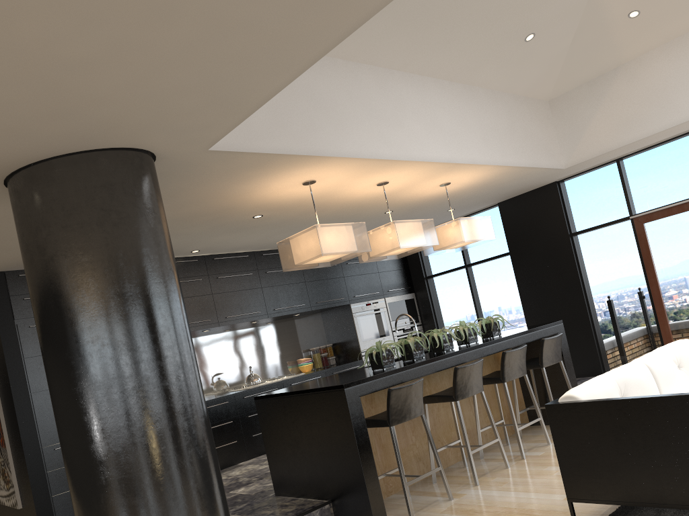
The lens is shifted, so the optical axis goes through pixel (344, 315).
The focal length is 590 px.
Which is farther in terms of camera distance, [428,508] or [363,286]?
[363,286]

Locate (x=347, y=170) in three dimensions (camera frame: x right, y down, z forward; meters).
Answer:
(0.03, -1.20, 4.93)

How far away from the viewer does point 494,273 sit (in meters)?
8.47

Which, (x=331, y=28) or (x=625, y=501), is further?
(x=625, y=501)

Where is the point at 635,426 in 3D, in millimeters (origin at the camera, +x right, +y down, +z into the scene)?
(1509, 583, 3081)

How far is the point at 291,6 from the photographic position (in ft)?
7.88

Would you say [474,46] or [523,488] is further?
[474,46]

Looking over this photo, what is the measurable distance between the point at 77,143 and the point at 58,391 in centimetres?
139

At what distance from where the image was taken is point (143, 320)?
11.0 feet

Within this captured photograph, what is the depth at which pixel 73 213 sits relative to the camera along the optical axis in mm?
3337

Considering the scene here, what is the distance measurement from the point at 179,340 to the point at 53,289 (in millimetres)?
749

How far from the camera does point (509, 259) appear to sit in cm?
827

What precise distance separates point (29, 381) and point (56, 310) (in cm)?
278

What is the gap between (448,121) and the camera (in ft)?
18.1

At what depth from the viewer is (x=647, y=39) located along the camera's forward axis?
19.3ft

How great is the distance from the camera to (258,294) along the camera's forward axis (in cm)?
753

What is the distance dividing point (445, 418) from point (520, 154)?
2.90 meters

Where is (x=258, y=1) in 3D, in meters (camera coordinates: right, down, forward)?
(-0.33, -1.23, 2.32)

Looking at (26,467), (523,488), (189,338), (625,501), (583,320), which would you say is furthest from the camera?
(583,320)

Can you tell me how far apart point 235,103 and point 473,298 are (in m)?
6.14

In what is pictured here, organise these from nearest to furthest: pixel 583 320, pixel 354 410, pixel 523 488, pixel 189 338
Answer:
pixel 189 338 < pixel 354 410 < pixel 523 488 < pixel 583 320

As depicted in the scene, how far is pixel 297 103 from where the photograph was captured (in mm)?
4336

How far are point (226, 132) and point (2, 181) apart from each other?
136cm
